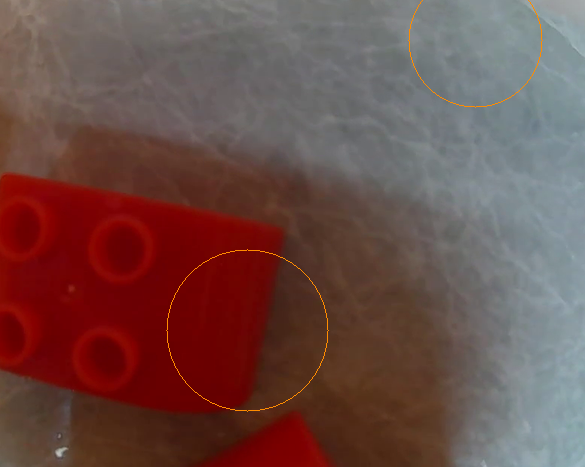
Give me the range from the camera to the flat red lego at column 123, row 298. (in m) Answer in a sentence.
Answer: Its depth is about 0.070 meters.
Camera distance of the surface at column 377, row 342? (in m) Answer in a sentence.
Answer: The depth is 0.095 meters.
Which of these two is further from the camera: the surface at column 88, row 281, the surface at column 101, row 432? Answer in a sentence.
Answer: The surface at column 101, row 432 sits farther back.
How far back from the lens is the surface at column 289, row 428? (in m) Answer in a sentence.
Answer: The camera is 0.086 meters from the surface at column 289, row 428.
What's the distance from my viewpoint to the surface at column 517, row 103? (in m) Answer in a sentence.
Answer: It's 0.098 meters away.
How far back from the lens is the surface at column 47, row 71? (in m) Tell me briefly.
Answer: About 0.088 meters.
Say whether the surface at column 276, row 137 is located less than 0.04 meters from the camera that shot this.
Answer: no
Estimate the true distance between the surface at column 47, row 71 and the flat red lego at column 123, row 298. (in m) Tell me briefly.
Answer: About 0.052 meters, straight-line.
